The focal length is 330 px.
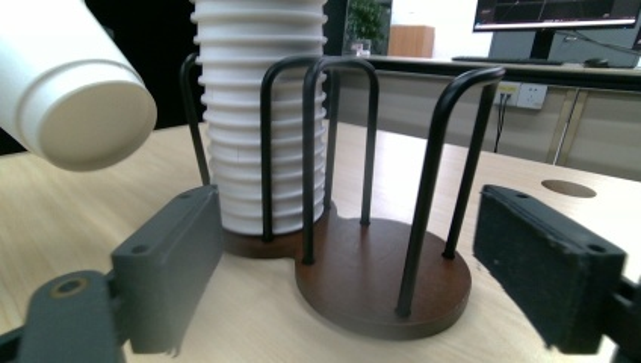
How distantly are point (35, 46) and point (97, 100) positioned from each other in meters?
0.032

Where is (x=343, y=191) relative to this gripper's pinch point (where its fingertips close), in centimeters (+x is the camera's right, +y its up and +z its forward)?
(1.6, -0.1, 22.2)

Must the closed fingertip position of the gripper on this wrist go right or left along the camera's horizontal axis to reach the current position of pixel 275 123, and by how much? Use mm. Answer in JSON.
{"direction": "left", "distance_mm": 36}

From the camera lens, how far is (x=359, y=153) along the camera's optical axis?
455mm

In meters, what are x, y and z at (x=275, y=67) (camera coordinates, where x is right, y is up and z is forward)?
(-0.024, 0.064, 0.183)

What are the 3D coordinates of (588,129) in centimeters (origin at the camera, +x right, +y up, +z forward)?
(97.3, 19.1, 117.4)

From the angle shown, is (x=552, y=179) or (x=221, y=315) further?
(x=552, y=179)

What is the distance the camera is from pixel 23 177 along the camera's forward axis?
348mm

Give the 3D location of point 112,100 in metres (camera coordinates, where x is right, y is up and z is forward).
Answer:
(-0.105, 0.041, 0.165)

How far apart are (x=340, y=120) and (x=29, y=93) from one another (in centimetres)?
169.4

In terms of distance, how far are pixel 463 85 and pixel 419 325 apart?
113 mm

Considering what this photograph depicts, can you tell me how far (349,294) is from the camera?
177 millimetres

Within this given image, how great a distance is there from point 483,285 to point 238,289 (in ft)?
0.492

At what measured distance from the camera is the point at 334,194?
32.6 cm

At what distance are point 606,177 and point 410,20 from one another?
4.407 m

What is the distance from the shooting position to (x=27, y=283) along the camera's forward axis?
0.197 meters

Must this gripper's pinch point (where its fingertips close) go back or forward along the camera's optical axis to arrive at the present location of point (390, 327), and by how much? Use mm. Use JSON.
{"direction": "forward", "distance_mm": 46}

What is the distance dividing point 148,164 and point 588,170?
57.44 inches

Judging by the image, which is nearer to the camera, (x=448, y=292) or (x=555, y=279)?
(x=555, y=279)

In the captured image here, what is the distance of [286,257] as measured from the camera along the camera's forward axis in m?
0.225

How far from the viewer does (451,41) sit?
3904mm

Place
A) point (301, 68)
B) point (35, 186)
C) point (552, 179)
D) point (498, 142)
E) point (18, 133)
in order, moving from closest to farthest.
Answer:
point (18, 133)
point (301, 68)
point (35, 186)
point (552, 179)
point (498, 142)

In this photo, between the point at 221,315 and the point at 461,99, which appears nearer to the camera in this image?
the point at 221,315

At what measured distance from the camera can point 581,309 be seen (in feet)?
0.212

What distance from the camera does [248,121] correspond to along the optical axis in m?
0.199

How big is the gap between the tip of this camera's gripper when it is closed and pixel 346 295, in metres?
0.083

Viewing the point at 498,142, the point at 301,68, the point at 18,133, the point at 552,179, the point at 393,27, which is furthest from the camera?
the point at 393,27
